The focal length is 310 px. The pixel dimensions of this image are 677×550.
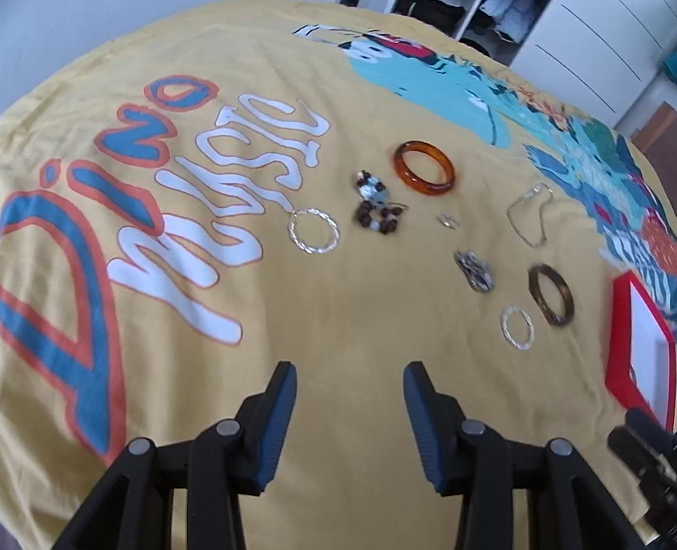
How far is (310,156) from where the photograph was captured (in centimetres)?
27.9

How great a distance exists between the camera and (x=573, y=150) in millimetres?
594

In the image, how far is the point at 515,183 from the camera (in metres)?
0.374

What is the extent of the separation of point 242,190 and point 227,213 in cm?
2.8

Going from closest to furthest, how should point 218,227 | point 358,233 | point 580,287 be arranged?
point 218,227 → point 358,233 → point 580,287

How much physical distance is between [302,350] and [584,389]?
286 millimetres

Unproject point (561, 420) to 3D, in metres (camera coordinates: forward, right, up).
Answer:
(0.202, 0.202, -0.130)

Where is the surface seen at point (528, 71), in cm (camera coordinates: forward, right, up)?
(106.8, 93.0, 103.6)

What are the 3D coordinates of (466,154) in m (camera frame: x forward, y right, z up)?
(0.364, 0.168, 0.163)

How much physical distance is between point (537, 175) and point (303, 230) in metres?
0.419

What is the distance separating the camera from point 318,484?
0.454 ft

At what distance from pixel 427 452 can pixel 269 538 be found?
4.58 inches

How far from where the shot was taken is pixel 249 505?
122 mm

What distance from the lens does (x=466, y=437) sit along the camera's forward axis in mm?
68

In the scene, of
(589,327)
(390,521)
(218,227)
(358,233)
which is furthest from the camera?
(589,327)

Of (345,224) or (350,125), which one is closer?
(345,224)

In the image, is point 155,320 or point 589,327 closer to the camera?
point 155,320

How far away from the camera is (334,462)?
14.8cm

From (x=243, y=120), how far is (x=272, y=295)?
0.200m

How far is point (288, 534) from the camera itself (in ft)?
0.389

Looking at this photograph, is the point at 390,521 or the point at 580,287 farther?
the point at 580,287

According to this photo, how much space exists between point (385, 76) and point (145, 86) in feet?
1.219

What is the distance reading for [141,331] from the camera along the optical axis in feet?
0.496
